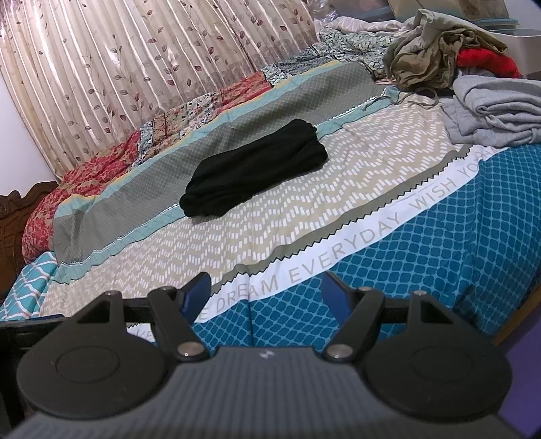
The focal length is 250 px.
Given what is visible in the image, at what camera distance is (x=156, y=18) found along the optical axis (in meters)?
0.974

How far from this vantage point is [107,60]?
1.022 m

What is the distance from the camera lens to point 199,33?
3.572 feet

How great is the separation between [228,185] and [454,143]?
0.384 m

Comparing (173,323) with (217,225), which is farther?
(217,225)

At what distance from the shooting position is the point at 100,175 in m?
1.015

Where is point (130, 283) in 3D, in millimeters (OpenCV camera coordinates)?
(-267, 131, 436)

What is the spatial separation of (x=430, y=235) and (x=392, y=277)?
59 mm

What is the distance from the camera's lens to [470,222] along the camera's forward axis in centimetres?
18.6

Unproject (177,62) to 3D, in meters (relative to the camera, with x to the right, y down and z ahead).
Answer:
(-0.488, -0.855, 1.155)

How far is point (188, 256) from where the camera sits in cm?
41.2

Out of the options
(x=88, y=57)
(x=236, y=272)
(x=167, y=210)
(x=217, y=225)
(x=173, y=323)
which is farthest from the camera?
(x=88, y=57)

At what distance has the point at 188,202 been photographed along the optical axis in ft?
1.572

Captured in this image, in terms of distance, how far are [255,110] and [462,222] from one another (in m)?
0.642

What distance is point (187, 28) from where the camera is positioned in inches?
41.59

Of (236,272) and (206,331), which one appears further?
(236,272)

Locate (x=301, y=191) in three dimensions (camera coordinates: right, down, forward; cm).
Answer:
(5.4, -3.8, 37.5)

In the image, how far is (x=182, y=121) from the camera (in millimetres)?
1052

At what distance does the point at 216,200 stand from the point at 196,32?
1.197 m

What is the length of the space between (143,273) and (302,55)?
1152mm

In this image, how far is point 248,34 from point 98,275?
136.0 cm

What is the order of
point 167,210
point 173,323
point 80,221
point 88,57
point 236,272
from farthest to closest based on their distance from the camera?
point 88,57, point 80,221, point 167,210, point 236,272, point 173,323

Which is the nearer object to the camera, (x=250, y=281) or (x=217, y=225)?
(x=250, y=281)
